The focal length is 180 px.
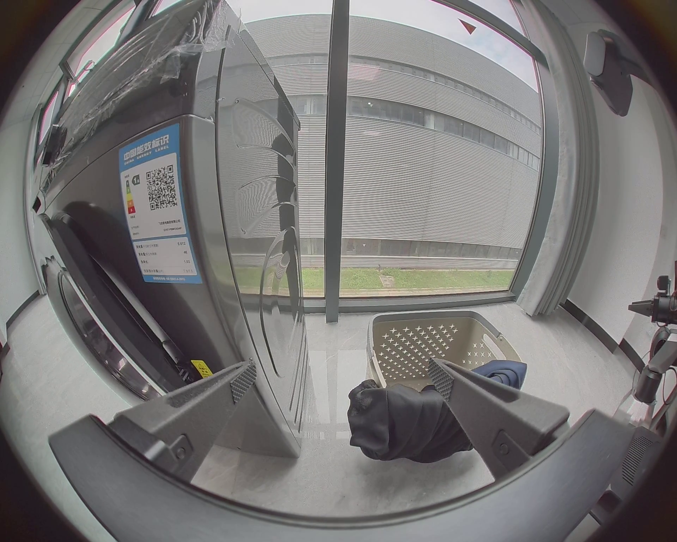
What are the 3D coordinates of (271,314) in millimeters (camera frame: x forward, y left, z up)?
(249, 94, -63)

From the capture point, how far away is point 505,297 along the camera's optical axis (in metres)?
1.100

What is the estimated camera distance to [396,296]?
1.092 meters

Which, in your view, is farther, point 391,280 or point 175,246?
point 391,280

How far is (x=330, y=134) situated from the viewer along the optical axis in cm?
57.9

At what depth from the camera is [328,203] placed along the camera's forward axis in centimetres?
68.9

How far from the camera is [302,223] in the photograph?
847 millimetres

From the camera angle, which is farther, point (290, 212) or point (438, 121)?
point (438, 121)

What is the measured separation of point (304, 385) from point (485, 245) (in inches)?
50.47

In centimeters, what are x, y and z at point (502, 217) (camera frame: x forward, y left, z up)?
(91.6, -106.5, 33.8)

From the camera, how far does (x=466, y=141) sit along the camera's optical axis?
0.720 meters

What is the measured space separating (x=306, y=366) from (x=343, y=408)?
0.643 ft

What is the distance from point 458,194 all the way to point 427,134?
36.3 cm

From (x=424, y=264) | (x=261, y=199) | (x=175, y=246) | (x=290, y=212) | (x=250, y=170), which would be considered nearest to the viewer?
(x=175, y=246)

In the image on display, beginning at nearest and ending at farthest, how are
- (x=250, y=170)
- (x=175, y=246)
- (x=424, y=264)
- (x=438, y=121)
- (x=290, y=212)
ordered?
(x=175, y=246) → (x=250, y=170) → (x=290, y=212) → (x=438, y=121) → (x=424, y=264)

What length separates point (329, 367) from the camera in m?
0.698

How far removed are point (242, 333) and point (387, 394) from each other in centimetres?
25.2

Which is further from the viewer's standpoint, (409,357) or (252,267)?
(409,357)

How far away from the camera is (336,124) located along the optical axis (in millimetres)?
564

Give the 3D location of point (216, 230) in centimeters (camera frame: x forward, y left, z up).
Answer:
(11.7, 8.8, 2.8)

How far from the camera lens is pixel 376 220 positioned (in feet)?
2.938

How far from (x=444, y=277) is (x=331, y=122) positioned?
1.045 m

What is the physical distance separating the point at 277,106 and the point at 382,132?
2.289 feet
